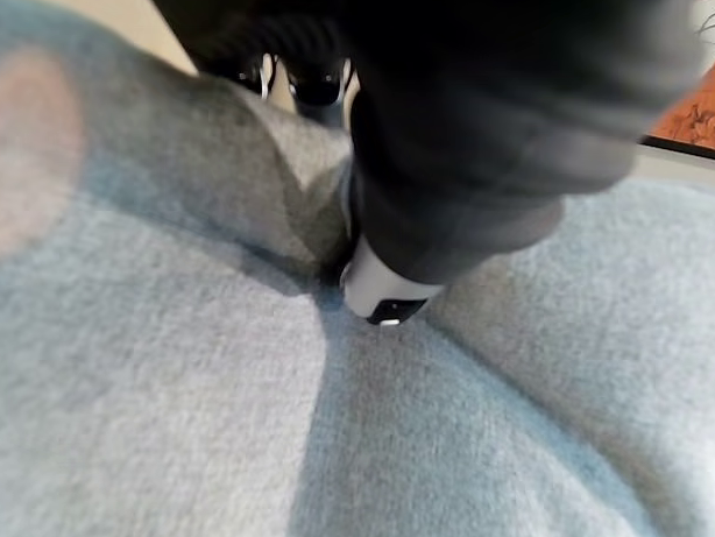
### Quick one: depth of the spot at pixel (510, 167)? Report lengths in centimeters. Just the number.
5.3

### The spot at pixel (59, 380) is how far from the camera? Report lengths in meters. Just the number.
0.086

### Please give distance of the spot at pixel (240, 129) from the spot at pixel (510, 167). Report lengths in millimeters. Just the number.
74

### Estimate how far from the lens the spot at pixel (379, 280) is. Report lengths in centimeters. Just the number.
9.1

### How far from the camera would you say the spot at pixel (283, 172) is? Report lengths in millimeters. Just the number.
100

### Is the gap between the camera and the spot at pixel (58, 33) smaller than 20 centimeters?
Yes

